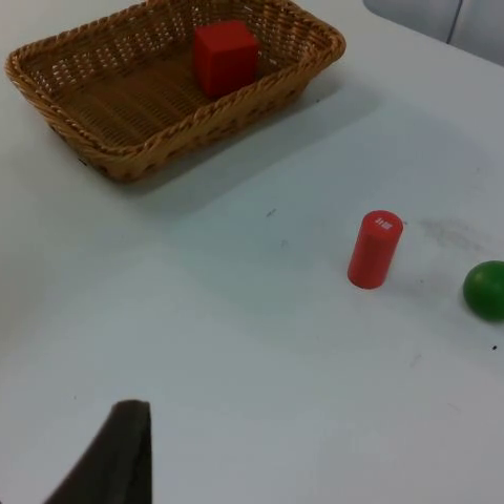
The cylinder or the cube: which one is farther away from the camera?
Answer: cube
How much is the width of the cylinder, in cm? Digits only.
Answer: 2.8
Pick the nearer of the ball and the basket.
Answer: ball
